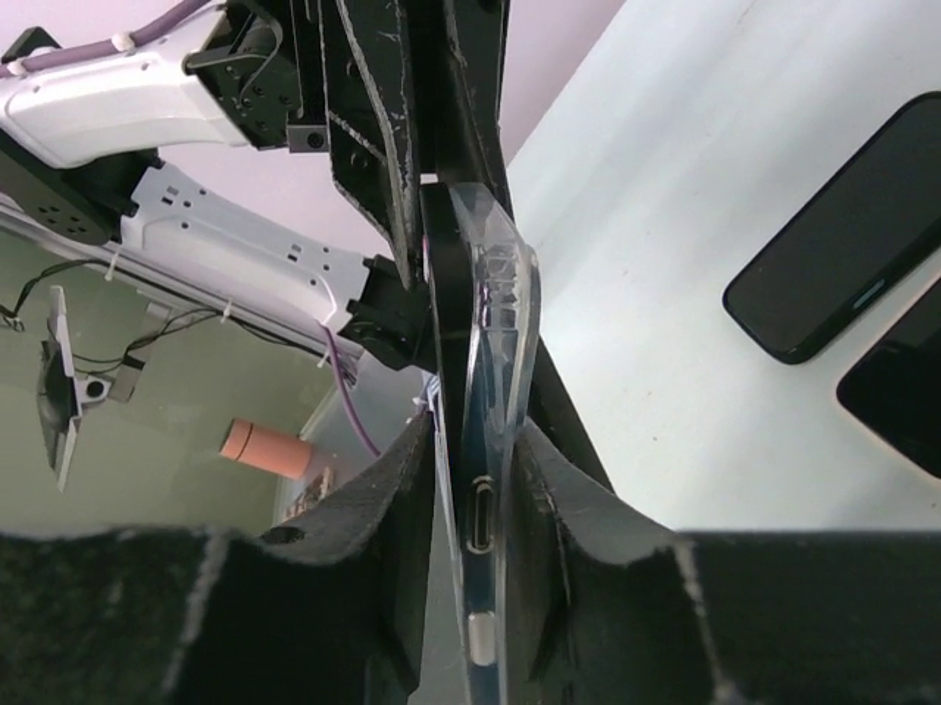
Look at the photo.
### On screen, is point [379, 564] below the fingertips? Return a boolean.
True

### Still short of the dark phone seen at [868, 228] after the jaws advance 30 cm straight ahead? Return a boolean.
False

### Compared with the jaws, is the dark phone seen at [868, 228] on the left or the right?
Right

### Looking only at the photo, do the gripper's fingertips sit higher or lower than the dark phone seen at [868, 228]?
Lower

